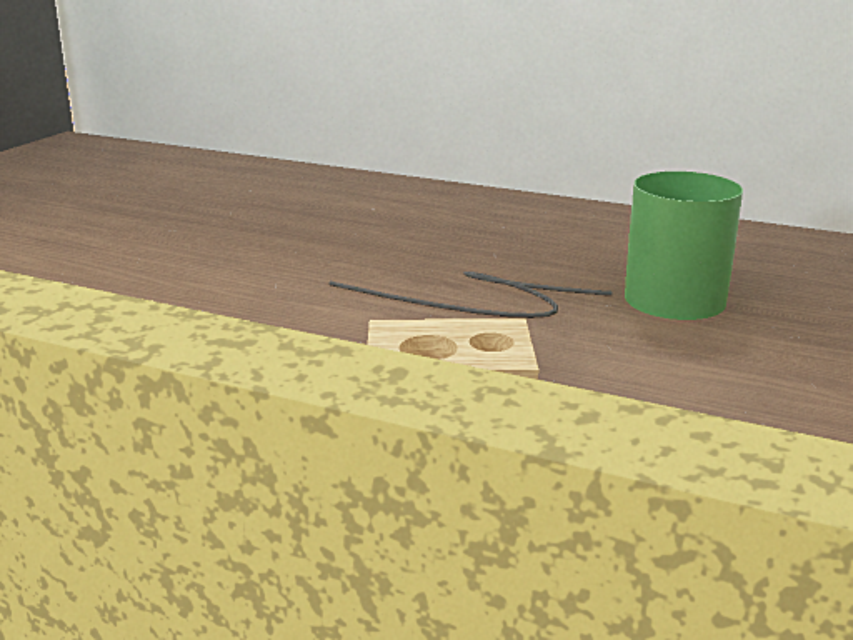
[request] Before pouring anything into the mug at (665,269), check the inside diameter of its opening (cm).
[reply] Around 8.9 cm.
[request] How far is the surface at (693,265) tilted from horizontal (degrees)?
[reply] Around 89 degrees.
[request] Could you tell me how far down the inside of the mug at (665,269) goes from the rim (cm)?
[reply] Around 10.3 cm.
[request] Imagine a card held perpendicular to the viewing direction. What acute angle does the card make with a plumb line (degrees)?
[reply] Around 24 degrees.
